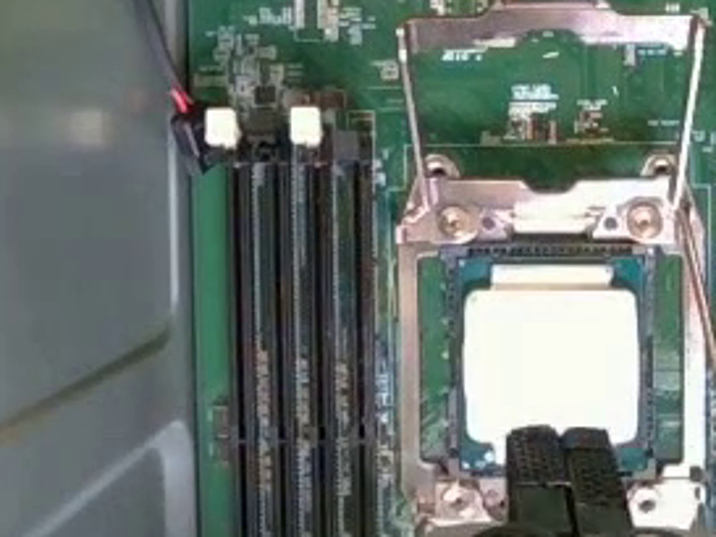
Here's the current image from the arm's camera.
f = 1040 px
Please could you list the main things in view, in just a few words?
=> Circuit board, processor, metal socket frame, memory slots, gripper fingers, cable, grey surface
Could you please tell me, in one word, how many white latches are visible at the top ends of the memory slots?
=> Two
what's the real distance the cpu near [552, 360] to the socket near [428, 310]
A rough figure will do.
=> around 33 millimetres
What depth does the camera see the cpu near [552, 360] at? A rough figure will do.
=> around 250 millimetres
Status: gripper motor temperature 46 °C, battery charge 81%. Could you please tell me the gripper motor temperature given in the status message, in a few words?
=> 46 °C
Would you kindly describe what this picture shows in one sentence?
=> Black gripper fingers are positioned over a processor in an open metal-framed socket on a green circuit board, with long dark memory slots to the left and a grey surface at the far left.
